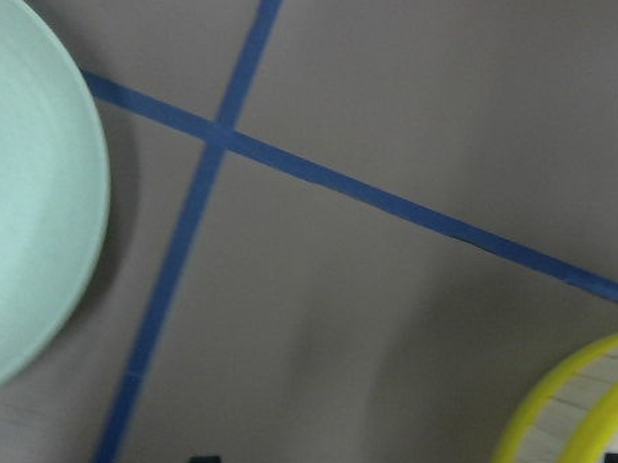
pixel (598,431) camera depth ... 0.24 m
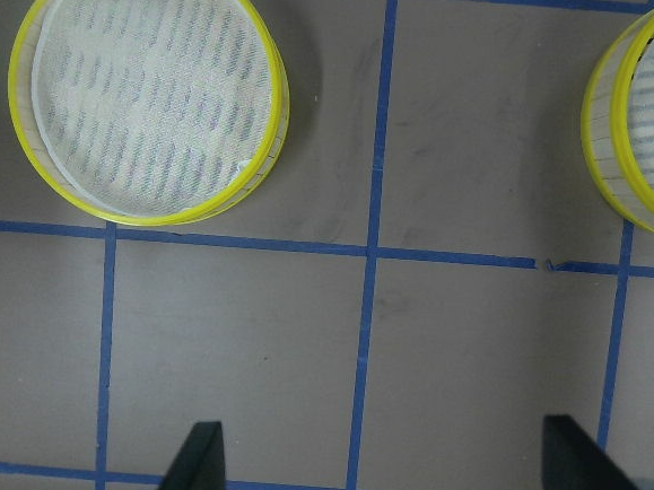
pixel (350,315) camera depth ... 0.49 m
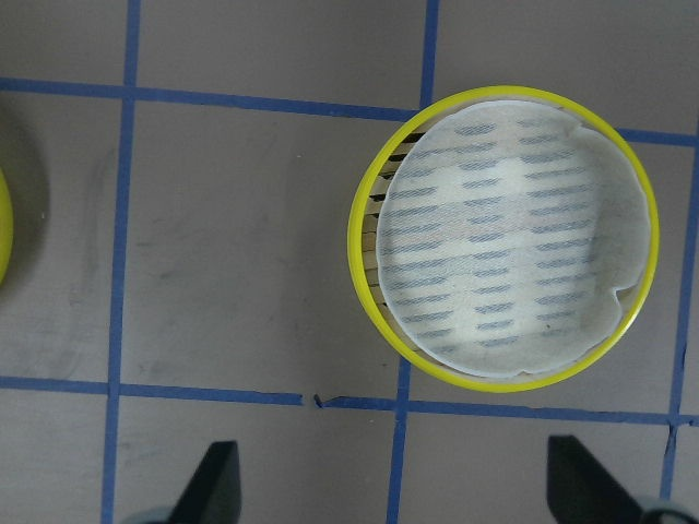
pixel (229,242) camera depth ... 0.41 m
